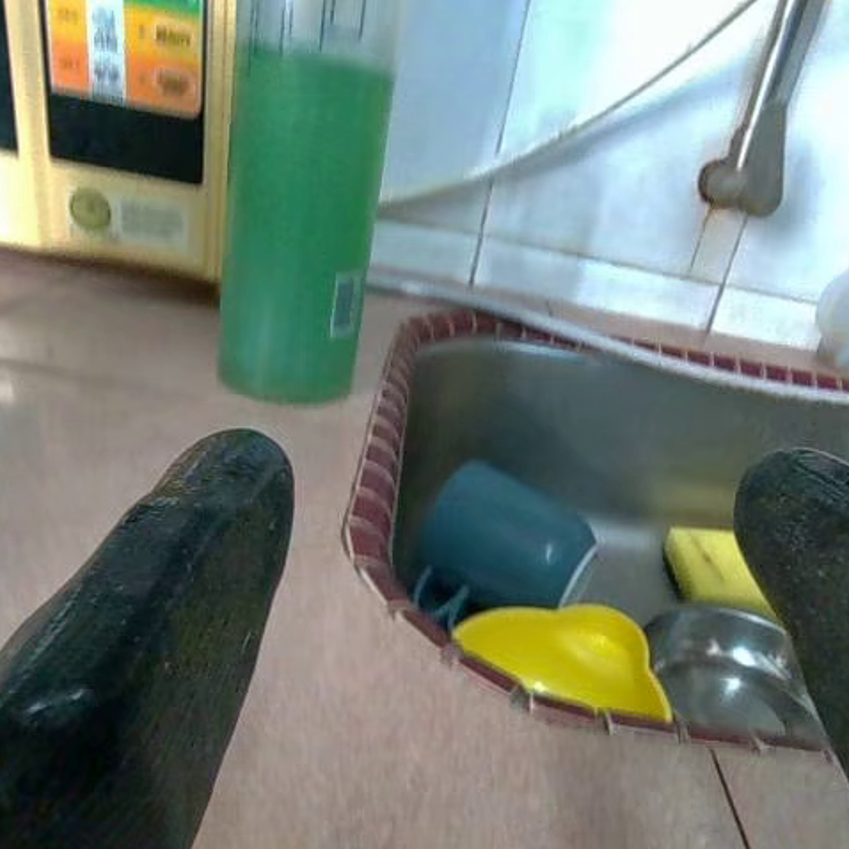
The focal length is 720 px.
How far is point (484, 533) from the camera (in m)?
0.423
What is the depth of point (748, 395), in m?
0.491
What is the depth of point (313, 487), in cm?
25.0
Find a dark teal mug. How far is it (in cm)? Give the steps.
Position in the image: (496, 546)
Endpoints: (423, 524), (571, 598)
Size in pixels = √((571 - 423)² + (598 - 524)²) = 165 px
Real size ≈ 9.7 cm
Distance = focal length · real size / size in pixels = 720 · 9.7 / 165 = 42.3 cm
